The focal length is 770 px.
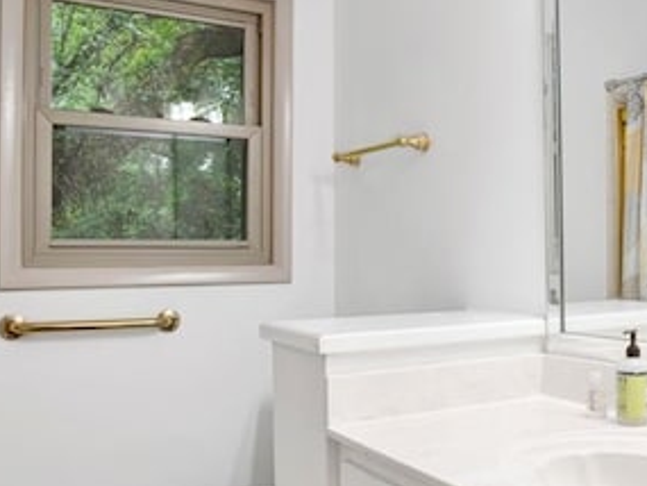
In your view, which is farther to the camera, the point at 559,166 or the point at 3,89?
the point at 3,89

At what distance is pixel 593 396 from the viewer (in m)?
1.52

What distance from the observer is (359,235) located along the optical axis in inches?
104

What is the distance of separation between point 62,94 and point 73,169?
24 centimetres

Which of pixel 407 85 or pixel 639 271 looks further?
pixel 407 85

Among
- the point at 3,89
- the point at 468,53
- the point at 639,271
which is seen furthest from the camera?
the point at 3,89

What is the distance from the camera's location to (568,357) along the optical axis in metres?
1.68

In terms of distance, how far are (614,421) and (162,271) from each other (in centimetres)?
159

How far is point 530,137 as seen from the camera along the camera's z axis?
1.84 metres

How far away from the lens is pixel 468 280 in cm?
206

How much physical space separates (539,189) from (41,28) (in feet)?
5.43

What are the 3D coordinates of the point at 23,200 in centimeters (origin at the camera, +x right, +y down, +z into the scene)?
(-88, -12, 249)

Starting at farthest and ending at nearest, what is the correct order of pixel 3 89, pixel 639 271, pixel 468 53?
pixel 3 89 > pixel 468 53 > pixel 639 271

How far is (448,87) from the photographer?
214 cm

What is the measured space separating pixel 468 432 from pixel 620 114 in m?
0.77

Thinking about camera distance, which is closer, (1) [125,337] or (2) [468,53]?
(2) [468,53]

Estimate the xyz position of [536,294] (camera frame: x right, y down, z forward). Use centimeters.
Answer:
(51, 12, 181)

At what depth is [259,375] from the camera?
2713mm

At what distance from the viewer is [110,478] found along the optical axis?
2.53 metres

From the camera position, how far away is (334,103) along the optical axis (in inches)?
111

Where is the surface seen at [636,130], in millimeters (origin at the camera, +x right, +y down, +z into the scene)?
(676, -244, 1594)

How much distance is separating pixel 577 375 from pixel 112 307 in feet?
4.93

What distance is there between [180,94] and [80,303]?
2.51 feet
